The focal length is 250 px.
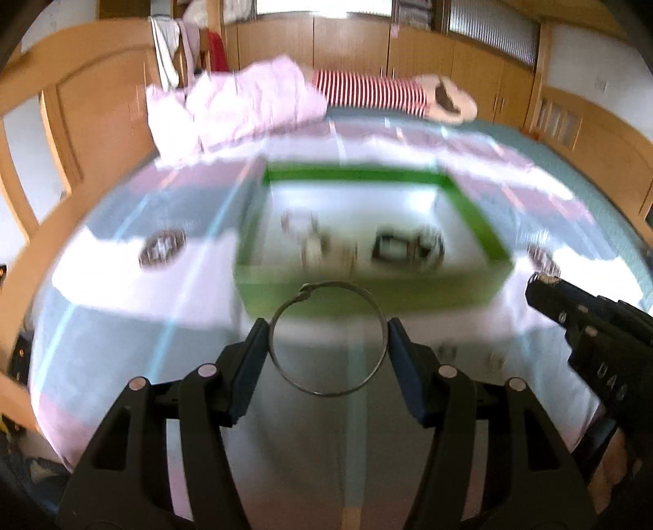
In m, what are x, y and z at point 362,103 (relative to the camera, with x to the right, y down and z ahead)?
(0.158, -0.677, 0.935)

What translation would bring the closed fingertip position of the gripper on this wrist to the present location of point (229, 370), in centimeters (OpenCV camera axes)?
(-3.3, 0.3, -5.5)

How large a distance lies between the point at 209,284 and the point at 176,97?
61.4 centimetres

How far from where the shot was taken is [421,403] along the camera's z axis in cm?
6.4

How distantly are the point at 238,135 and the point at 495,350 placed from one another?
69.1 centimetres

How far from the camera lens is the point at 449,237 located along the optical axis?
337mm

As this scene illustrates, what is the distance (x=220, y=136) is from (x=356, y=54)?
3.045 ft

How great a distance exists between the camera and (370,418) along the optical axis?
177 millimetres

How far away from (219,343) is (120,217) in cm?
37.8

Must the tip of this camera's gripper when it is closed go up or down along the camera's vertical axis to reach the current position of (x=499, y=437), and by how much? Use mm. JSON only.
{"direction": "down", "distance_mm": 19}

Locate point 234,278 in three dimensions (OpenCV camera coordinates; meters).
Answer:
(-0.075, 0.016, 0.195)

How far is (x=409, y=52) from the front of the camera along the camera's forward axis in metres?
0.919

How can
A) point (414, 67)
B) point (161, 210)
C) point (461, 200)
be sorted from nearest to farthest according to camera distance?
1. point (461, 200)
2. point (161, 210)
3. point (414, 67)

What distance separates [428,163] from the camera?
0.510m

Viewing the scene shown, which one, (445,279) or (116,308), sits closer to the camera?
(445,279)

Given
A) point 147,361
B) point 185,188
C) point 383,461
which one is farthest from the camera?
point 185,188

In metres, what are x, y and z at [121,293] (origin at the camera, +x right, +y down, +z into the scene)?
(-0.276, 0.047, 0.251)

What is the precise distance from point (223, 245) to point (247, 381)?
0.882 feet

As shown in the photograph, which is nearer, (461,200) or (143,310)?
(143,310)

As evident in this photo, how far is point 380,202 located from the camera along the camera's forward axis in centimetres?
38.0

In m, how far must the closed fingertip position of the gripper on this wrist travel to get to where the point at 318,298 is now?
0.089

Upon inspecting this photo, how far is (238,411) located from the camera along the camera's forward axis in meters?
0.066

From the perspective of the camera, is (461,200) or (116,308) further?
(461,200)

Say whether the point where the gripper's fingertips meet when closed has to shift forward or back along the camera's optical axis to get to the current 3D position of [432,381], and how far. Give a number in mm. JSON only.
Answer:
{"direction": "back", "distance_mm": 60}

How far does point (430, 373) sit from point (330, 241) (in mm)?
250

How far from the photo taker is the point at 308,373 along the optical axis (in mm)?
207

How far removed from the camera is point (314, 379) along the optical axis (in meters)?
0.203
